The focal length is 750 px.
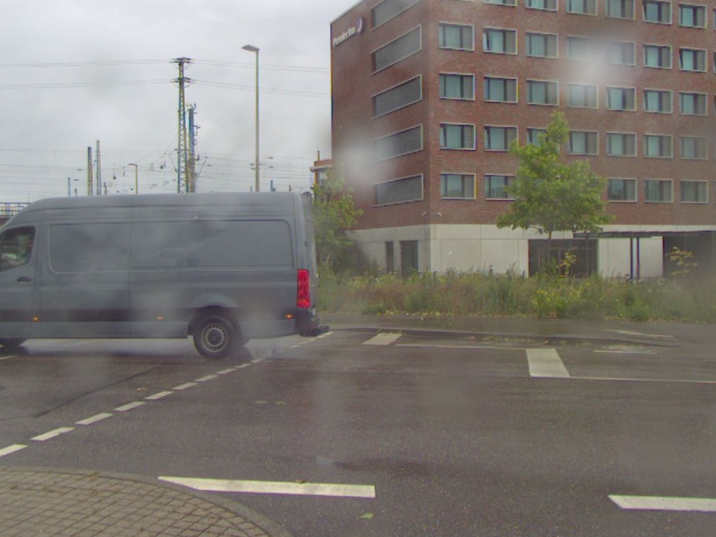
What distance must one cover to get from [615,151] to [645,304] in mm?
37767

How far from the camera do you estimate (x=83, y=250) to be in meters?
11.8

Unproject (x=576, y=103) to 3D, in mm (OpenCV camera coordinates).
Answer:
(14504, -10709, 52338)

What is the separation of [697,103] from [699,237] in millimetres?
13722

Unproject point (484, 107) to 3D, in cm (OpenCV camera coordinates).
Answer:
(789, -988, 4887)

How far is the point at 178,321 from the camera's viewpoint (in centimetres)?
1180

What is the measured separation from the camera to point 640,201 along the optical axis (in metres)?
54.7

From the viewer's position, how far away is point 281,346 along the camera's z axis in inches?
464

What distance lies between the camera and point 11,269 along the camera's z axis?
38.8ft

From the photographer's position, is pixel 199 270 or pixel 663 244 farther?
pixel 663 244

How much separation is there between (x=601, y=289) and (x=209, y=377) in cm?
1162

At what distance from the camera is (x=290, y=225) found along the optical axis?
11.8 metres

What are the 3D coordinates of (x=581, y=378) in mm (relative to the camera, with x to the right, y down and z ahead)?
(2599, 1254, 9277)

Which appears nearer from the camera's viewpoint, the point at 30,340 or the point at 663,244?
the point at 30,340

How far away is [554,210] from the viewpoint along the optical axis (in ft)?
84.1

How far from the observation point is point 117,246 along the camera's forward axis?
11.8 meters

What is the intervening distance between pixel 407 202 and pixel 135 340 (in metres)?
38.2

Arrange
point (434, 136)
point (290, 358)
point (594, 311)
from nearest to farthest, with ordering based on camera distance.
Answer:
1. point (290, 358)
2. point (594, 311)
3. point (434, 136)

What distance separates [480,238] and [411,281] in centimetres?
2823

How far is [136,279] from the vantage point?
1175cm

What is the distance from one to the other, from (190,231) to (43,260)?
2.52 metres

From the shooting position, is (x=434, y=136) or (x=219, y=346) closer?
(x=219, y=346)

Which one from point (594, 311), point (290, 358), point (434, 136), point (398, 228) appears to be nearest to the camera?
point (290, 358)
